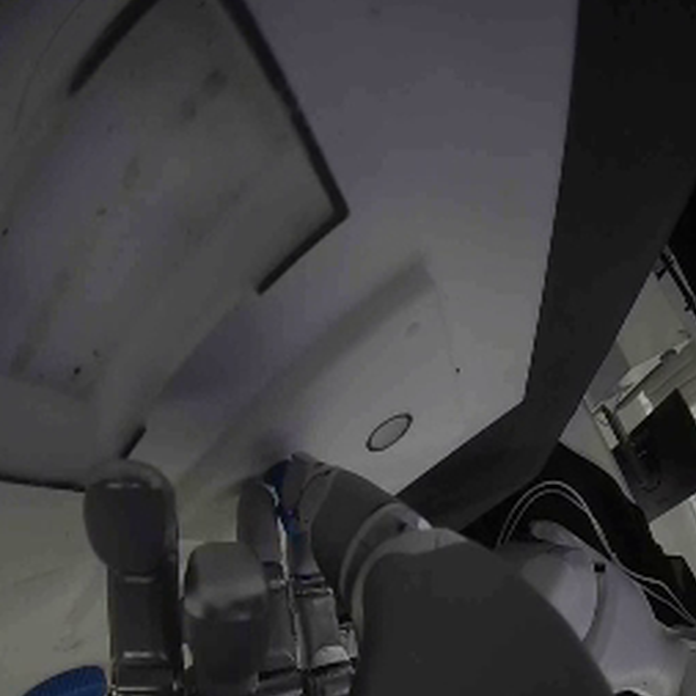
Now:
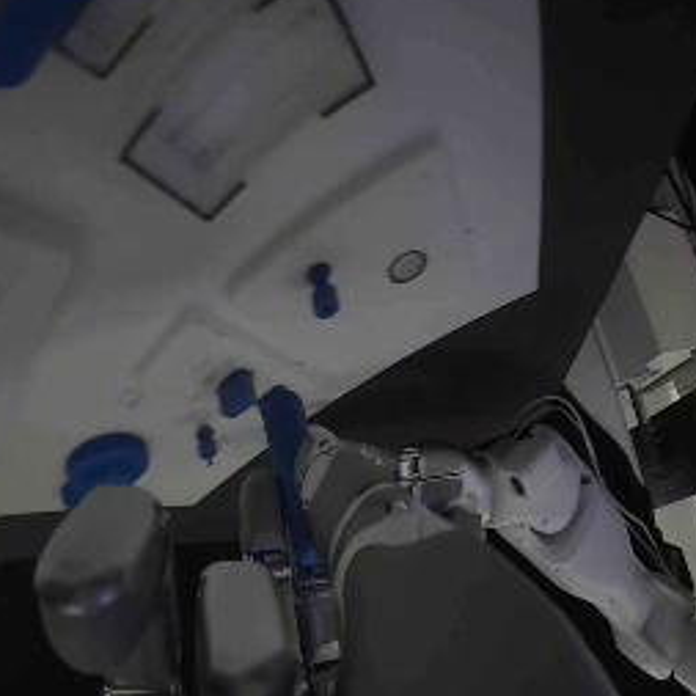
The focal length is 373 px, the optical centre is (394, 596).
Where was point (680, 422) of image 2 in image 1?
[661, 429]
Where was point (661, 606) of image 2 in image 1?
[694, 664]
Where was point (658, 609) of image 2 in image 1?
[692, 668]
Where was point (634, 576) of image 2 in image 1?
[662, 645]
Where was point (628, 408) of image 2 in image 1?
[606, 430]
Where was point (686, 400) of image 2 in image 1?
[663, 407]
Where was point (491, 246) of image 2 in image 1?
[485, 363]
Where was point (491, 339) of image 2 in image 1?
[482, 450]
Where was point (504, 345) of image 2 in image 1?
[497, 448]
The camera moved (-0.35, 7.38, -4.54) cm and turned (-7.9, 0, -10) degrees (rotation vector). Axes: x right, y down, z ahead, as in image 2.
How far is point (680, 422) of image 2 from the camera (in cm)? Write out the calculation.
In image 1: (661, 429)
Lens distortion: too large to triangulate
Depth by eye ≈ 126.8 cm
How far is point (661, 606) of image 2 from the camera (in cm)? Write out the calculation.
In image 1: (694, 664)
Lens distortion: too large to triangulate
Depth by eye ≈ 44.5 cm
